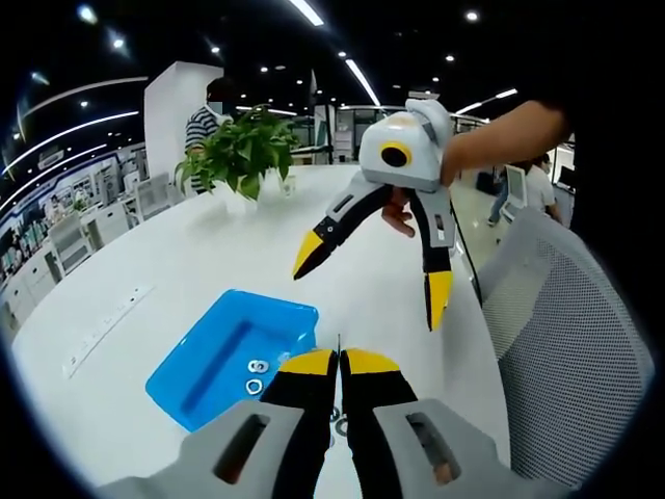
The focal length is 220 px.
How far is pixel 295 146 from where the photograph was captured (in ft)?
2.01

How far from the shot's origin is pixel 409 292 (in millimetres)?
317

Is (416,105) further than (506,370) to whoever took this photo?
No

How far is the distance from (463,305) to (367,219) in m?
0.36

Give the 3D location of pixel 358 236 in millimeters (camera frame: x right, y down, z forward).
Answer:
(50, -31, 493)

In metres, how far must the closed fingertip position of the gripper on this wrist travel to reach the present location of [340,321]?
0.16

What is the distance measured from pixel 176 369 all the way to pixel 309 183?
100.9 cm

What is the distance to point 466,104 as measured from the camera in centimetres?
410.4

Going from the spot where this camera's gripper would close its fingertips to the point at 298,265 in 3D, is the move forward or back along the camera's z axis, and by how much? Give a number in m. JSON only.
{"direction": "forward", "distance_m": 0.099}

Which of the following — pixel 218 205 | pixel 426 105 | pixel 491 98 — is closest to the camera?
pixel 426 105

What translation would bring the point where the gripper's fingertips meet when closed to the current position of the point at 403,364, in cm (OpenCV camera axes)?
(6.9, 6.6, 9.3)

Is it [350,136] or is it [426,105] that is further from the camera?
[350,136]

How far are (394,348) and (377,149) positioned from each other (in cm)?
21.0

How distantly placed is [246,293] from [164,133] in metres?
3.48

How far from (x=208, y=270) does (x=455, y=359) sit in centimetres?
43.3

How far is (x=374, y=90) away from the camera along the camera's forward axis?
14.502ft

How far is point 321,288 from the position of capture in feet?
1.09

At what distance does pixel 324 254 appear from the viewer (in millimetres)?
220

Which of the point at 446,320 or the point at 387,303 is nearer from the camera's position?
the point at 446,320

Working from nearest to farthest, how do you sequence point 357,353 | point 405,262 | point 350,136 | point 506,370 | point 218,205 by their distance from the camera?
point 357,353 < point 506,370 < point 405,262 < point 218,205 < point 350,136

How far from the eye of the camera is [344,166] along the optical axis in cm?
157.5

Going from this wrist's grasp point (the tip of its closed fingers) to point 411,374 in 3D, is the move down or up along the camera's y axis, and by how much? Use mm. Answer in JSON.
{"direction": "down", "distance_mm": 73}

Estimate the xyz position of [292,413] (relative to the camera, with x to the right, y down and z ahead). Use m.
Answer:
(-0.013, 0.049, 0.052)

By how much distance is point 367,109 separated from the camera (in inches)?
203.70

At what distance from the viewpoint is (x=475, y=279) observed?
331mm

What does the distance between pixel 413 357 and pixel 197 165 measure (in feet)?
2.20

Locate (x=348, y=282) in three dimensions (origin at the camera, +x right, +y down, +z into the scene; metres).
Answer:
(0.019, 0.051, 0.346)
